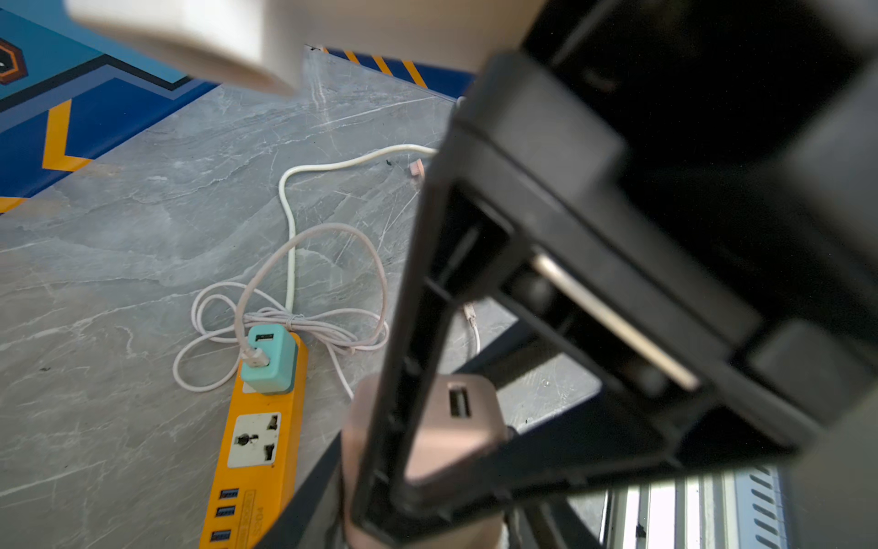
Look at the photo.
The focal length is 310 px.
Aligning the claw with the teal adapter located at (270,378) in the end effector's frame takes 114 millimetres left and 77 millimetres down.
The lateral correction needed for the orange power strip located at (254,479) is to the left.
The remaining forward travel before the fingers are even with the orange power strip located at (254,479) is 73 millimetres.
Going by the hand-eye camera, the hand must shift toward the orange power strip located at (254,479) down.
